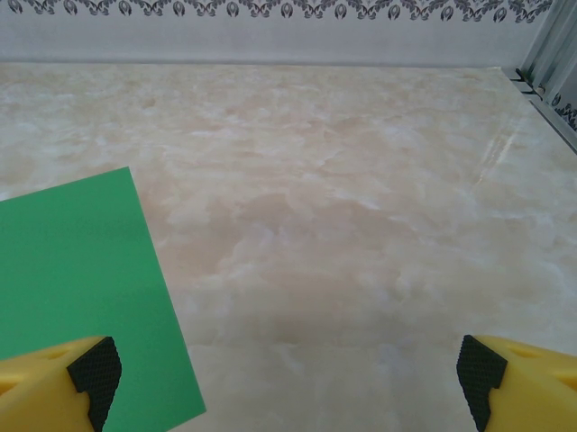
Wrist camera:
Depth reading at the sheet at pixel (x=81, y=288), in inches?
7.8
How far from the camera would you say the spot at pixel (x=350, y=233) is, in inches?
9.1
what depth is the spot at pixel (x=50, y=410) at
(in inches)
2.8
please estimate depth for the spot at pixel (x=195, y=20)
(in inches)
15.6
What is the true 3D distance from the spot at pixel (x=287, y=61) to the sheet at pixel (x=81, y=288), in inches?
13.3
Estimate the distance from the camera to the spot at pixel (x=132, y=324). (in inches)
7.3
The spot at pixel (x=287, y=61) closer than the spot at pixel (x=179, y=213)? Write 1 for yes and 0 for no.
0
